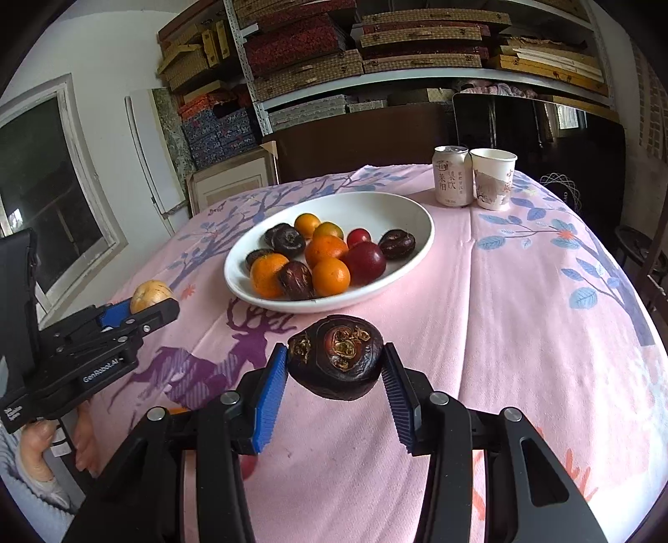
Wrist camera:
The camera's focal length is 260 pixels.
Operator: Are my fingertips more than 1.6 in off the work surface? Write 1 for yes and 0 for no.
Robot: 1
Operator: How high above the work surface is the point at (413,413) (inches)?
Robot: 3.4
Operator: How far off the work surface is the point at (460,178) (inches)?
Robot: 1.7
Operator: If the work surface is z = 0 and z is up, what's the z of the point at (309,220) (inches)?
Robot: 1.3
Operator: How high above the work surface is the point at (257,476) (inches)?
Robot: 0.0
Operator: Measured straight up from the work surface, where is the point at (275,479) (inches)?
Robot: 0.0
